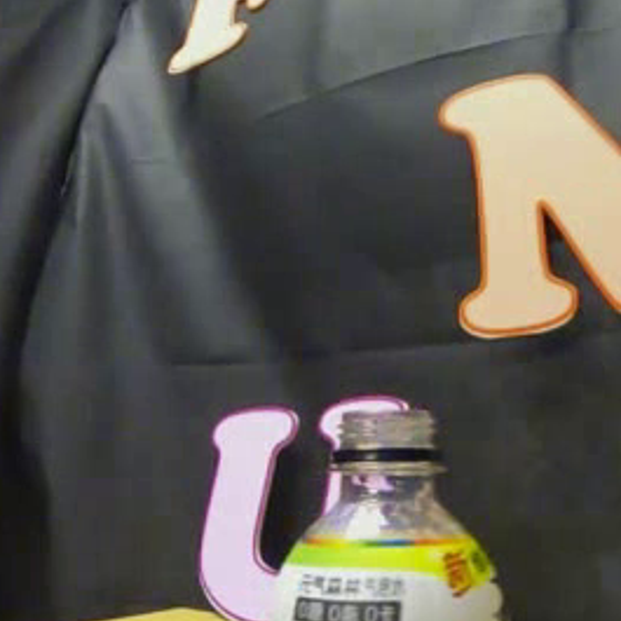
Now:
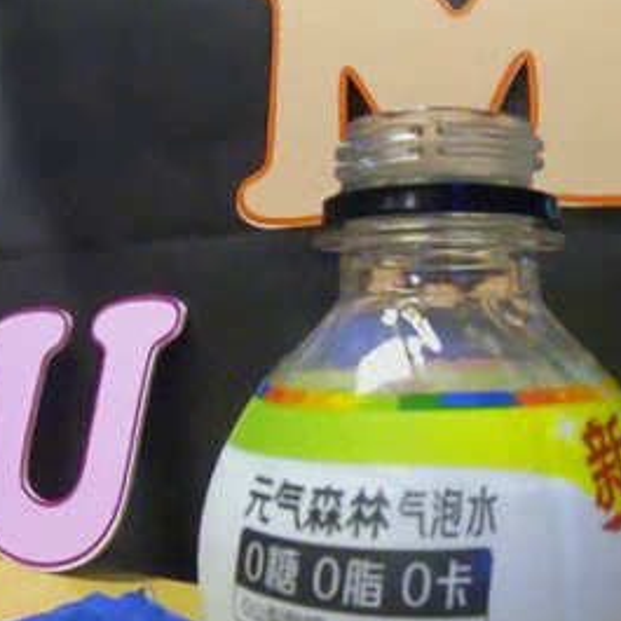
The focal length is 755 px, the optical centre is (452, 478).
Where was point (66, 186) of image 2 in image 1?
[287, 299]
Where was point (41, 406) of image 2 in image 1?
[270, 492]
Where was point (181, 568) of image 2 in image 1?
out of view
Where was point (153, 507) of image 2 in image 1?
hidden
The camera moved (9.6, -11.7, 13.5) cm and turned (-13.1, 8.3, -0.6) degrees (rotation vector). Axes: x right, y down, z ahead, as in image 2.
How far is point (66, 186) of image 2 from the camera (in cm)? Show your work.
In image 1: (287, 299)
Lens distortion: too large to triangulate
Estimated depth ~ 78.7 cm
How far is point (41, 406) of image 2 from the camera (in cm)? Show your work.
In image 1: (270, 492)
Lens distortion: too large to triangulate
Estimated depth ~ 83.3 cm
